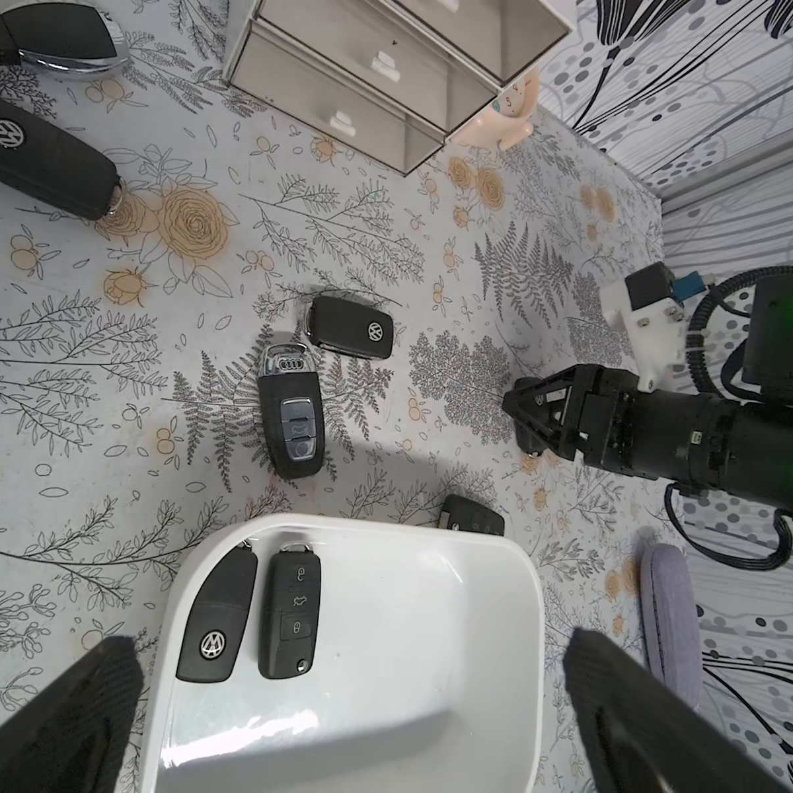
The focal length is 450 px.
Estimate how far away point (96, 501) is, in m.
0.228
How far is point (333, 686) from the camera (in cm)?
28.4
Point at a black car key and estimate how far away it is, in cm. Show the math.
Pixel: (291, 609)
Edge pixels: (263, 610), (318, 616)
Apparent span = √((318 − 263)² + (616 − 610)²) = 55 px
Actual span ≈ 3.3 cm
Distance from the camera = focal length × actual span / apparent span = 450 × 3.3 / 55 = 27.0 cm
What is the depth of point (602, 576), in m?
0.469
